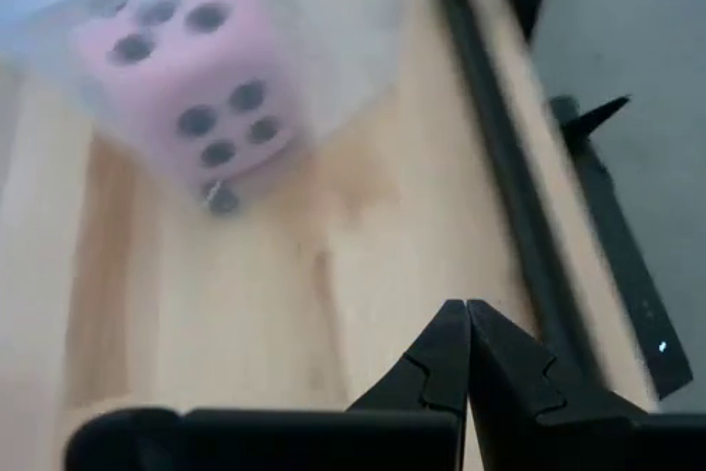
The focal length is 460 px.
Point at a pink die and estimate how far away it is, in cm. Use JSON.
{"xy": [181, 55], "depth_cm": 19.0}
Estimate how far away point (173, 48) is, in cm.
19.1
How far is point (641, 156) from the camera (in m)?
1.288
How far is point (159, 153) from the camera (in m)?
0.208
